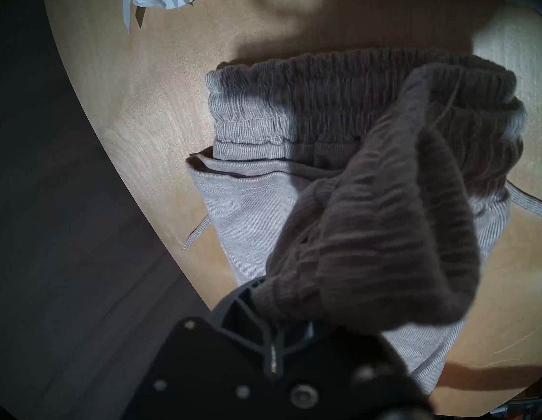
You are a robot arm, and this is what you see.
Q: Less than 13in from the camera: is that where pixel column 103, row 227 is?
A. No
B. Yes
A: A
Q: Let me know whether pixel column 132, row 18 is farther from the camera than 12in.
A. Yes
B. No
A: B
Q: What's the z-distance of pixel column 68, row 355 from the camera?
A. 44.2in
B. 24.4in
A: B
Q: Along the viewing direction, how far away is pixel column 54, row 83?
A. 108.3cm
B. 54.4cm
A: B
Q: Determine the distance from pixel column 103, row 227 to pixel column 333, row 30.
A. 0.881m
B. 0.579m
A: A
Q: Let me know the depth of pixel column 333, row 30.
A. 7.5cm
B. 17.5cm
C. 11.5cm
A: C
